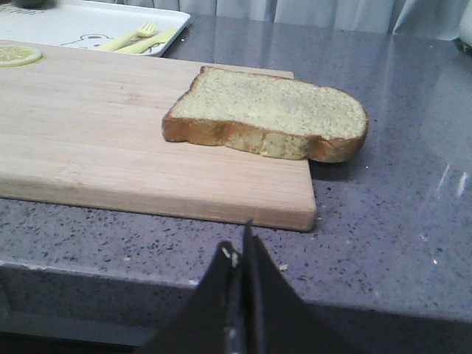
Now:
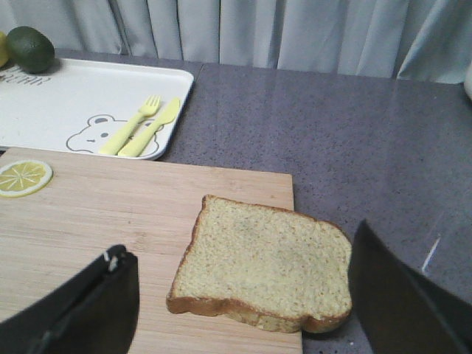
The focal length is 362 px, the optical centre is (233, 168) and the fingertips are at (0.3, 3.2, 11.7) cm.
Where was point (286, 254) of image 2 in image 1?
[291, 101]
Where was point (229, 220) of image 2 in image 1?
[230, 81]
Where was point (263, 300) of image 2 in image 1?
[268, 124]
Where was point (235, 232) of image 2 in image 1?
[236, 87]
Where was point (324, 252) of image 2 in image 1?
[331, 103]
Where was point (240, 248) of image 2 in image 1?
[241, 96]
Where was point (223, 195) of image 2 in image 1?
[223, 68]
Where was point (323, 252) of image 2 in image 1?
[329, 103]
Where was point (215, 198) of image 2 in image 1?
[214, 68]
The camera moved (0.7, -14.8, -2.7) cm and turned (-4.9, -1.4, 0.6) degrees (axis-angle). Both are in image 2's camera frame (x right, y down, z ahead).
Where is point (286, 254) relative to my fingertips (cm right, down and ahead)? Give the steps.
Match in image 1: (291, 101)
Lens distortion: small
With the camera's turn undone = (291, 101) rotated by (4.9, 1.4, -0.6) degrees = (300, 67)
Disparity in y = 67 − 254 = -187 px
Pixels from centre = 67 − 168 = -101 px
Depth = (focal length × move down − pixels from centre × move ahead) ÷ disparity = (362 × (-14.8) − (-101) × (-2.7)) ÷ (-187) = (-5357.6 − 272.7) ÷ (-187) = -5630.3 ÷ (-187) = 30.1 cm
Right of the camera = (x − centre x) × depth ÷ focal length = (286 − 233) × 30.1 ÷ 362 = 4.4 cm
Down from the camera = (y − centre y) × depth ÷ focal length = (254 − 168) × 30.1 ÷ 362 = 7.2 cm
From the fingertips = (right, down, depth) − fingertips = (4.4, 7.2, 30.1) − (0.3, 3.2, 11.7) = (4.1, 4.0, 18.4) cm
Between the fingers? no
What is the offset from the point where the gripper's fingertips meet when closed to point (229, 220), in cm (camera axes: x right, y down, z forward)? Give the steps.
Match in image 1: (230, 81)
Lens distortion: small
With the camera's turn undone = (230, 81) rotated by (4.9, 1.4, -0.6) degrees = (238, 47)
Disparity in y = 47 − 220 = -173 px
Pixels from centre = 47 − 168 = -121 px
Depth = (focal length × move down − pixels from centre × move ahead) ÷ disparity = (362 × (-14.8) − (-121) × (-2.7)) ÷ (-173) = (-5357.6 − 326.7) ÷ (-173) = -5684.3 ÷ (-173) = 32.9 cm
Right of the camera = (x − centre x) × depth ÷ focal length = (229 − 233) × 32.9 ÷ 362 = -0.4 cm
Down from the camera = (y − centre y) × depth ÷ focal length = (220 − 168) × 32.9 ÷ 362 = 4.7 cm
From the fingertips = (right, down, depth) − fingertips = (-0.4, 4.7, 32.9) − (0.3, 3.2, 11.7) = (-0.7, 1.5, 21.2) cm
Between the fingers? no
